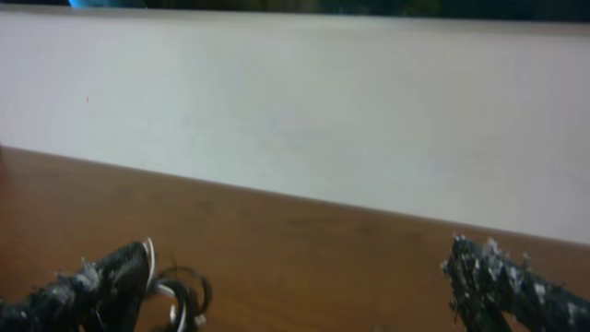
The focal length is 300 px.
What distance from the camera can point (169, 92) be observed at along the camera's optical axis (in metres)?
0.67

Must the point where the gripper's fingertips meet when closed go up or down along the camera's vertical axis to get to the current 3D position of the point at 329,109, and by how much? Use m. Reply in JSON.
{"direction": "up", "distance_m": 0.146}

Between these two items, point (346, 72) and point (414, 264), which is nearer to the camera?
point (414, 264)

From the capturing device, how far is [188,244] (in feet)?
1.64

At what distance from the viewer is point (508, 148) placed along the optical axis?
0.55 metres

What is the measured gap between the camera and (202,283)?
1.389 feet

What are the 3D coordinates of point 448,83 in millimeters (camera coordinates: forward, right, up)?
(538, 283, 147)

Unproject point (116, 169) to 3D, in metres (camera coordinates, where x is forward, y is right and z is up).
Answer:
(0.764, -0.451, -0.012)

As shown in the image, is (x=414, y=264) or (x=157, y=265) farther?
(x=414, y=264)

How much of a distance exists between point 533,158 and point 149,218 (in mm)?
724

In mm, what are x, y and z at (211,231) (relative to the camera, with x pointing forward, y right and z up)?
(540, -146, -122)

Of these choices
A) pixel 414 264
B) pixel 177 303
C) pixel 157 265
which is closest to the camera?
pixel 177 303

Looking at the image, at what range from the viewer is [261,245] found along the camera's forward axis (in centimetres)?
51.1

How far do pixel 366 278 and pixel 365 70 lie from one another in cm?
36.6

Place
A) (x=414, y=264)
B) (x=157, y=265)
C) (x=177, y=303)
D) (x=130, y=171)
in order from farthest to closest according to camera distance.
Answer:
(x=130, y=171)
(x=414, y=264)
(x=157, y=265)
(x=177, y=303)

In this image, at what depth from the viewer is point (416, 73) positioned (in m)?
0.54

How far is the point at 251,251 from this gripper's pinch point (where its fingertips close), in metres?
0.42

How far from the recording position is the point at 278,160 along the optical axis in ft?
2.18

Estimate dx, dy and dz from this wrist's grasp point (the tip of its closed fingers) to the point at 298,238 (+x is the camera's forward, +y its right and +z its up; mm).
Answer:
(442, 11, -97)

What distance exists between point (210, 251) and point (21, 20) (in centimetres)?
72.6

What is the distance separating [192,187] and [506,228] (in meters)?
0.68

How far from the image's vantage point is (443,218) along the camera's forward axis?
2.040 ft

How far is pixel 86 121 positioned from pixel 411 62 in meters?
0.78

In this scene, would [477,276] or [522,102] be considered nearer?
[477,276]

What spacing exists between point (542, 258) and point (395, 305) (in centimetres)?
32.0

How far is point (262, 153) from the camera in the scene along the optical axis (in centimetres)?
66.7

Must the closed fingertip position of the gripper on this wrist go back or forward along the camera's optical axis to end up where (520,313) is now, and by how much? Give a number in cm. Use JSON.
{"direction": "back", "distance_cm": 3.1}
